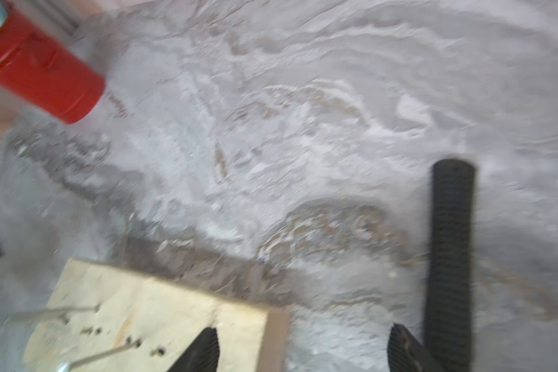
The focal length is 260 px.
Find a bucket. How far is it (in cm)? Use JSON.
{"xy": [22, 58], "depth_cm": 32.6}
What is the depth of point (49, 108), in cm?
37.9
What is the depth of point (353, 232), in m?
0.195
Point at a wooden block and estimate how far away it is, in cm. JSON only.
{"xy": [161, 311], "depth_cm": 17.7}
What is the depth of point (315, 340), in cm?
17.6
